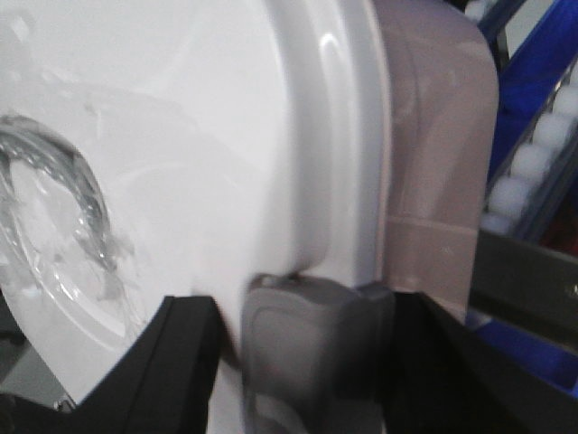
<question>From the camera, how far is the surface at <363, 246>, in centimetres? Number only.</question>
<answer>9</answer>
<question>What distance is the surface at <363, 218> from the camera at, in centimetres? Number only.</question>
<answer>9</answer>
<question>Is the surface at <236, 240> farther from the camera than the surface at <94, 398>, or is it the other way around?</question>
<answer>surface at <236, 240></answer>
<question>need distance the surface at <236, 240> to the surface at <94, 398>
Use centimetres. Number only.</question>
<answer>4</answer>
<question>The surface at <456, 231> or the surface at <51, 80>: which one is farther away from the camera?</question>
<answer>surface at <51, 80></answer>
<question>Depth of the surface at <146, 150> from the viewer, in centimetres? Number only.</question>
<answer>11</answer>
